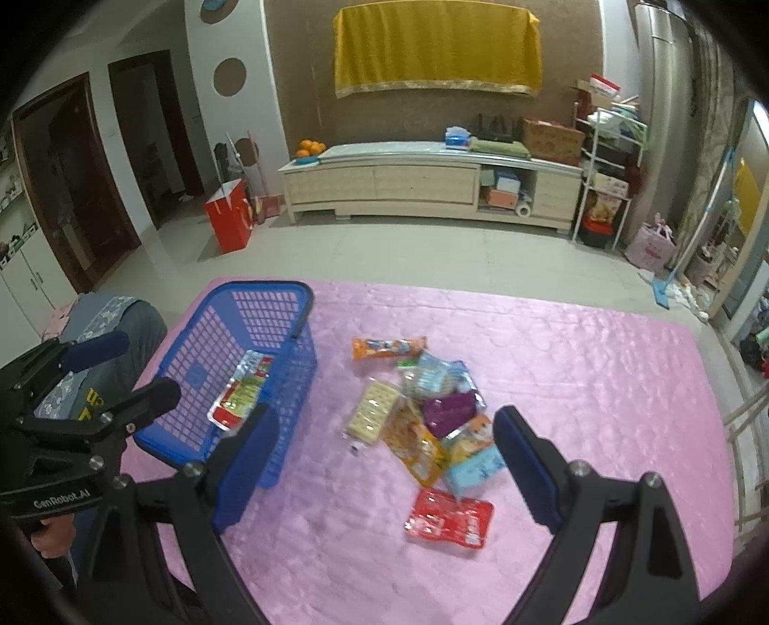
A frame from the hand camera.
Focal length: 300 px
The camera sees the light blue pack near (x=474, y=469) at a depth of 11 inches.
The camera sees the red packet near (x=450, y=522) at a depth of 10 inches.
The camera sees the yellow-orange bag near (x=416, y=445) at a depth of 12 inches.
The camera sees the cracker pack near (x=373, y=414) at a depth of 14 inches.
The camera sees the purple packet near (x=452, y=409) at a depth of 13 inches.
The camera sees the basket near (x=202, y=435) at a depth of 14 inches.
